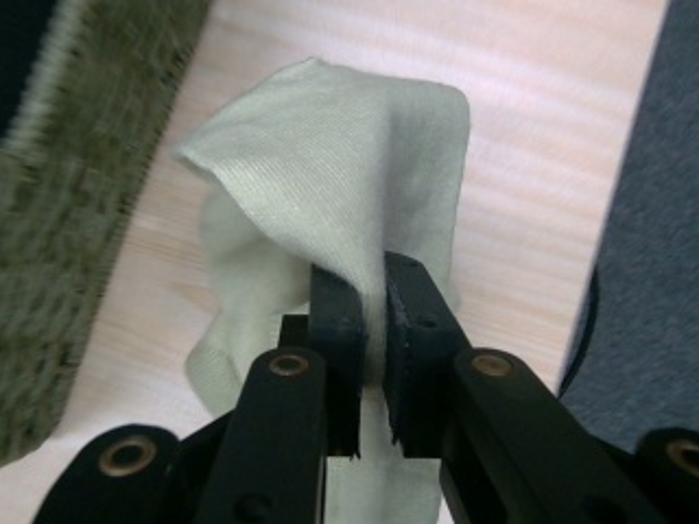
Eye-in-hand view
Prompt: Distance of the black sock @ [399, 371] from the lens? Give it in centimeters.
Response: can't see any black sock

